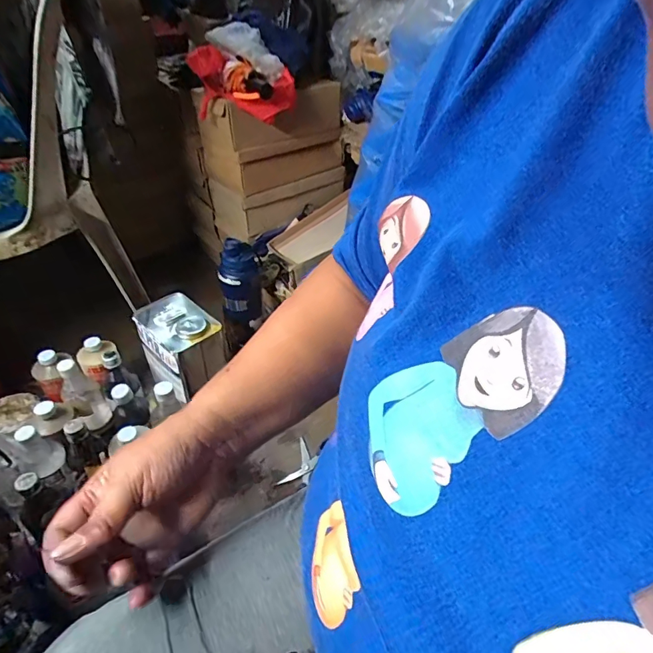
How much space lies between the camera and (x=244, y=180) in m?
1.017

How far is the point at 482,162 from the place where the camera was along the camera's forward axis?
188mm

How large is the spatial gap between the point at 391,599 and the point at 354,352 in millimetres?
111

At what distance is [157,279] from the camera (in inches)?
53.25

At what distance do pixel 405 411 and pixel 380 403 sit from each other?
0.042ft

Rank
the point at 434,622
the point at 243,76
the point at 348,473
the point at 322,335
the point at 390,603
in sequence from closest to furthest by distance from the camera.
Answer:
the point at 434,622 < the point at 390,603 < the point at 348,473 < the point at 322,335 < the point at 243,76

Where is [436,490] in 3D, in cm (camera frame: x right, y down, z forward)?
(4.0, 5.9, 16.1)

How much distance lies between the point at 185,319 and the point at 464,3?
0.692 m

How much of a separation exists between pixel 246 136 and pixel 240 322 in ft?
1.364

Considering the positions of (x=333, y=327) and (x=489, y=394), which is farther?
(x=333, y=327)

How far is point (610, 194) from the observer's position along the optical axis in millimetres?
147

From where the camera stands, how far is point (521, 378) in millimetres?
158

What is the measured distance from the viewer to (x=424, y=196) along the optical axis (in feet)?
0.707

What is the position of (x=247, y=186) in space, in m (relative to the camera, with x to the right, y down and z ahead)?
(-0.186, -0.330, 1.044)

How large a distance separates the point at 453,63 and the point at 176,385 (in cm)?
76.5

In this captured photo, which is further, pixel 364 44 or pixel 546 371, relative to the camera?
pixel 364 44

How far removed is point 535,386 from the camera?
0.154 metres

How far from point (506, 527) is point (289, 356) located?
0.219 meters

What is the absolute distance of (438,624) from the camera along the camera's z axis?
15.1 cm

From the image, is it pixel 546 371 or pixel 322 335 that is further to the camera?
pixel 322 335

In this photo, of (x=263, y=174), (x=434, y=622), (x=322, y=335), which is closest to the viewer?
(x=434, y=622)

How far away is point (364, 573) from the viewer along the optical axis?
0.197 metres

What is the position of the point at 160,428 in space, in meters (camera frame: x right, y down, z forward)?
(-0.118, 0.072, 0.316)
